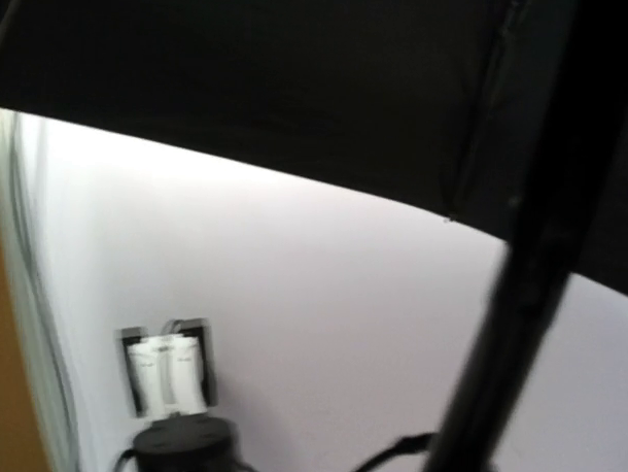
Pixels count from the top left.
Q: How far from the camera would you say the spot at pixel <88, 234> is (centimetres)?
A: 59.1
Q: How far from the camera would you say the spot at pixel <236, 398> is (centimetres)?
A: 62.0
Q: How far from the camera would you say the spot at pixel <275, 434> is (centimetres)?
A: 62.6
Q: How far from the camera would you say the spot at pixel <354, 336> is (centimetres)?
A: 59.6
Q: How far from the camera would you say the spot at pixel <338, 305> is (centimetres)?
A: 59.1
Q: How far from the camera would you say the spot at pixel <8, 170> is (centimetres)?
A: 56.0
